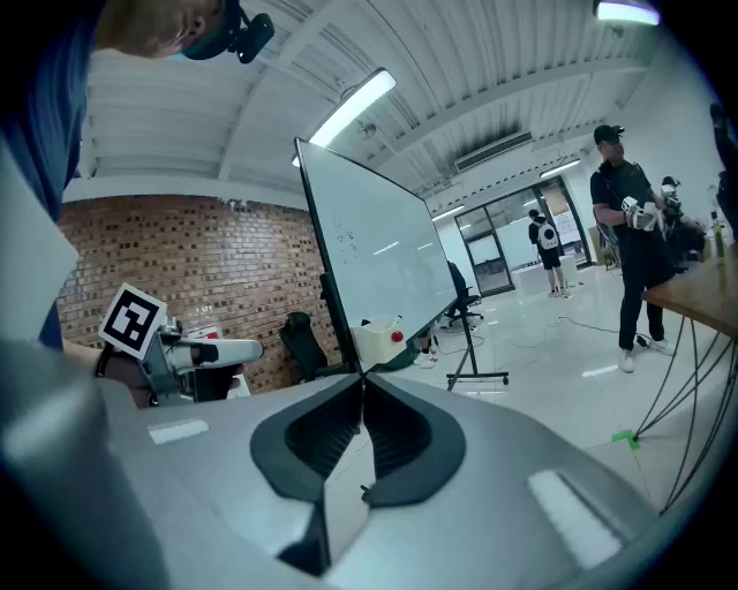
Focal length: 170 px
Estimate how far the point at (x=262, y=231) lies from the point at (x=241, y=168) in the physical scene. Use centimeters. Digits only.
75.4
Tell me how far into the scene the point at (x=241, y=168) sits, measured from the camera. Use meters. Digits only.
1.342
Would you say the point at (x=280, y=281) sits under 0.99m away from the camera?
No
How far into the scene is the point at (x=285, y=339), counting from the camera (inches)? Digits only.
47.4
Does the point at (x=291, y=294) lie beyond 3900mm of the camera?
No
